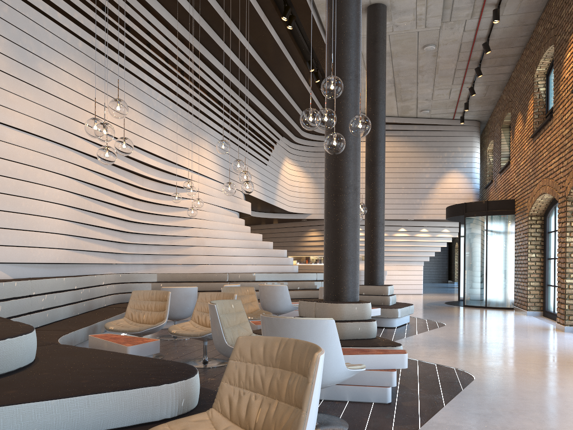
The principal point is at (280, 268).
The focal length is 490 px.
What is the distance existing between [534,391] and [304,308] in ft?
7.31

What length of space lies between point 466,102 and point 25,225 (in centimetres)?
1374

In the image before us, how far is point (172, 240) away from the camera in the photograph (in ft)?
30.8

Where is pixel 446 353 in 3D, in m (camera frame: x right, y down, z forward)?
(2.07, 1.05, 6.14)

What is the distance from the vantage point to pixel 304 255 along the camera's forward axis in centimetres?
1877

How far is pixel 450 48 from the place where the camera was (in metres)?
11.5

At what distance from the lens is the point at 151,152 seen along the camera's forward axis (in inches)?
315

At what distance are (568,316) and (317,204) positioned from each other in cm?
1019

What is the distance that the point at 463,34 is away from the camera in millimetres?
10771

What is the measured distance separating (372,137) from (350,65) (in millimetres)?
4410

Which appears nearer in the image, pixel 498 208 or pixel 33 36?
pixel 33 36

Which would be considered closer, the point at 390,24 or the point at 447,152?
the point at 390,24

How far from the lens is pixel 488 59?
39.6 ft

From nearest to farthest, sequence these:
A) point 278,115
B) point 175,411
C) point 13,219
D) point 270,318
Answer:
point 175,411, point 270,318, point 13,219, point 278,115

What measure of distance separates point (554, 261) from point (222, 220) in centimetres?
698

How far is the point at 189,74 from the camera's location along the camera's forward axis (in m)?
9.44

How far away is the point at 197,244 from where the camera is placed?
31.9 feet

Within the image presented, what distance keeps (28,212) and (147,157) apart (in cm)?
284

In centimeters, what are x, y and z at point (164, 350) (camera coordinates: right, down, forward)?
(-146, 103, 619)

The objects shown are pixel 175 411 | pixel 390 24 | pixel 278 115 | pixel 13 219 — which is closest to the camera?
pixel 175 411

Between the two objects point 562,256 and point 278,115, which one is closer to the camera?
point 562,256

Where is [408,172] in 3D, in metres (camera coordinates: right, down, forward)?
(4.46, -3.33, 17.18)

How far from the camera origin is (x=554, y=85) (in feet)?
29.4
